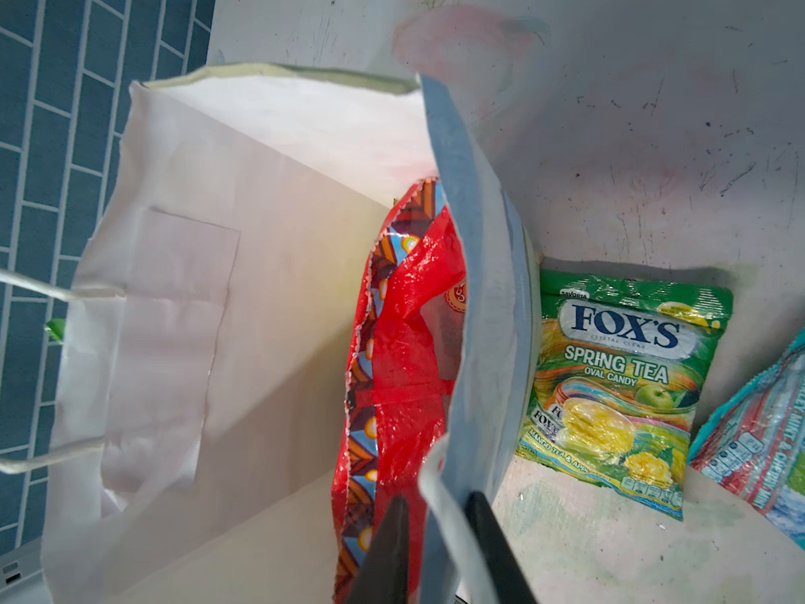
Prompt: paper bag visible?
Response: Yes

